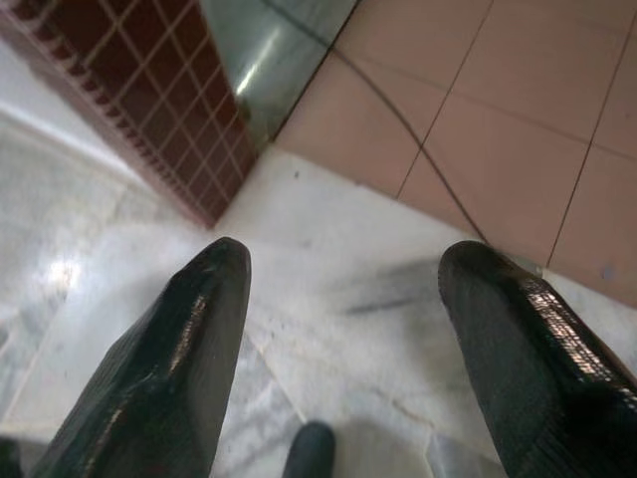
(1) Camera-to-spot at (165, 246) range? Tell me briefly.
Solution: Approximately 763 mm.
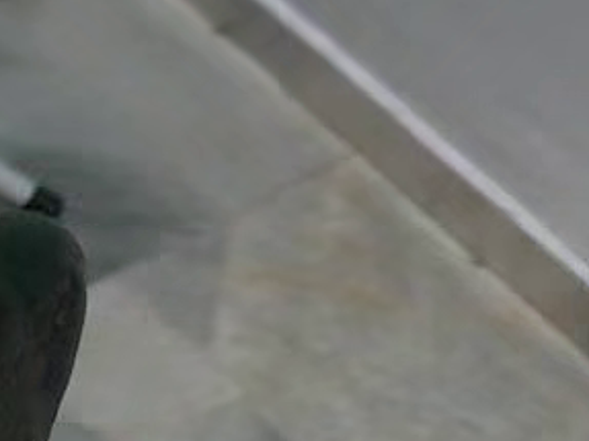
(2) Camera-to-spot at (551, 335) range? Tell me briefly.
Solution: Approximately 895 mm.
